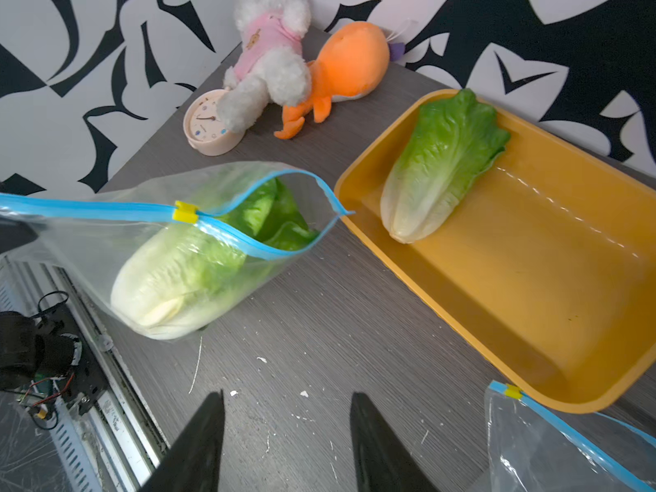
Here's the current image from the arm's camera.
Q: Must the end effector translate rightward to align with the yellow tray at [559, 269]? Reply YES or NO.
A: YES.
Q: By how much should the gripper move forward to bring its tips level with the yellow tray? I need it in centimetres.
A: 23.5cm.
